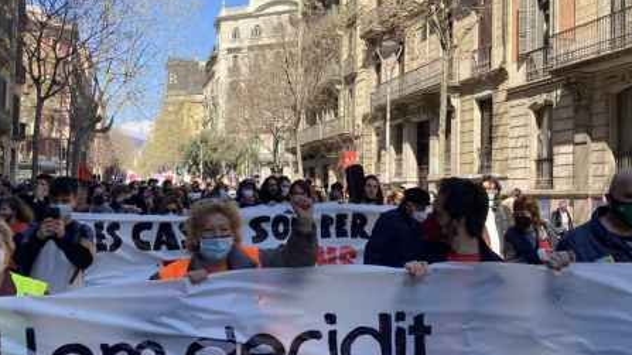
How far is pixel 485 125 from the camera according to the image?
27.9 m

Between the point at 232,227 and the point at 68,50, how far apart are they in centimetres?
2554

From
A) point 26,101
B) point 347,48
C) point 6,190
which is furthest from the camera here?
point 26,101

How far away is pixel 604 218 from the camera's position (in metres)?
4.69

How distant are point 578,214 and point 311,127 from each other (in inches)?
1268

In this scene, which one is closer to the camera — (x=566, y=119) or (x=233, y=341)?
(x=233, y=341)

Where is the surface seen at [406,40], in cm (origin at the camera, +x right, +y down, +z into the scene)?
(374, -567, 3562)

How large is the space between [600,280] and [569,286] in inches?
6.2

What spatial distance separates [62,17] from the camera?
85.9 feet

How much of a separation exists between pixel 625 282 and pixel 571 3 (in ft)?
63.5

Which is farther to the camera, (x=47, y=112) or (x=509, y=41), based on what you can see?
(x=47, y=112)

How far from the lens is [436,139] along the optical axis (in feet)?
104

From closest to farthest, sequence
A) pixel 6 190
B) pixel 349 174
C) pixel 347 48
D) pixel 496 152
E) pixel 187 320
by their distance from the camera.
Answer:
pixel 187 320 → pixel 349 174 → pixel 6 190 → pixel 496 152 → pixel 347 48

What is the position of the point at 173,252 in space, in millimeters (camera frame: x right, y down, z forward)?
(-1680, 881, 10158)

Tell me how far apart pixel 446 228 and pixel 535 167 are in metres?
20.4

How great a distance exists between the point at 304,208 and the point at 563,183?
18810 mm

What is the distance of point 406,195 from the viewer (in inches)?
250

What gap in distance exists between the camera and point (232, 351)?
415 centimetres

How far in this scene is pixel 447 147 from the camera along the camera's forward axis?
31.1 metres

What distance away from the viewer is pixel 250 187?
13.3 meters

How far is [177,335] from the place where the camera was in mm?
4139

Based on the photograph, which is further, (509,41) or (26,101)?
(26,101)

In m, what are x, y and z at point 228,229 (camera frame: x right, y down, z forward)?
(-0.44, 0.26, 4.35)
